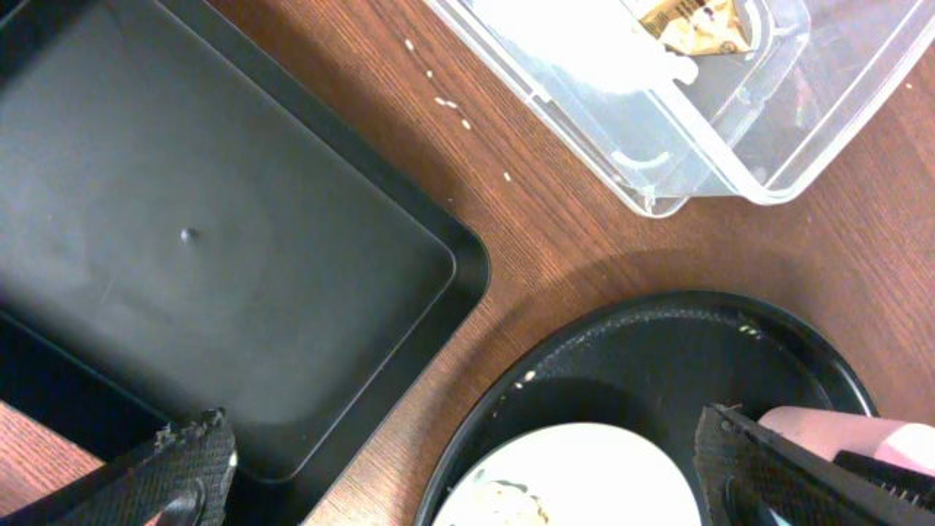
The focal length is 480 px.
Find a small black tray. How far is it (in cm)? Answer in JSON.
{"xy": [241, 275], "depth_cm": 25.3}
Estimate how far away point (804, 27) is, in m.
0.308
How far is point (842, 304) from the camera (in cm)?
35.6
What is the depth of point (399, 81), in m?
0.271
